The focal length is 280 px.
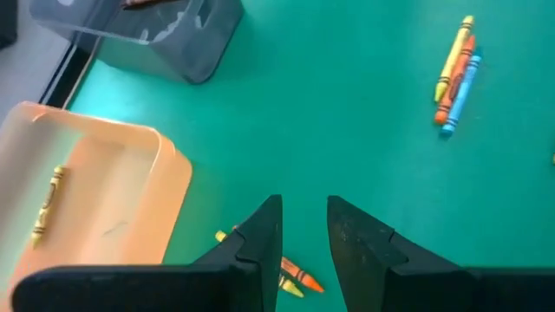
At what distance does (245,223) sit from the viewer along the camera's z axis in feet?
0.260

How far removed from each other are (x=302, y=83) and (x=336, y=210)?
21.9 cm

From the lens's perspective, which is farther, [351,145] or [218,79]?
[218,79]

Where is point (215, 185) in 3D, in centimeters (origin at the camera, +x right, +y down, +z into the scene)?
(-6.4, 2.7, 27.9)

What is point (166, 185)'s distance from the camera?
248 millimetres

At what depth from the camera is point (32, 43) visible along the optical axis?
1.291 feet

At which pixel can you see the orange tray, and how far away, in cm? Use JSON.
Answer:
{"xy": [105, 174], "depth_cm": 31.1}

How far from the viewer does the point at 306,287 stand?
9.21 inches

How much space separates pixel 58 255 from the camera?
0.295m

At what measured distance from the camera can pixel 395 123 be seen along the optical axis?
0.842ft

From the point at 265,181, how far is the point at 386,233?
200 millimetres

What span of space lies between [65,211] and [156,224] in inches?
5.65

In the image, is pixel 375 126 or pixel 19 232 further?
pixel 19 232

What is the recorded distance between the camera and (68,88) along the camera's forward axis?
362mm

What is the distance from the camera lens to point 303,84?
290mm

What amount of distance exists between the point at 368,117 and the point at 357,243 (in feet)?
0.687

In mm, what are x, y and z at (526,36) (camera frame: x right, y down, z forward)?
(223, -110, 251)

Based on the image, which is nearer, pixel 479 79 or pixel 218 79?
pixel 479 79
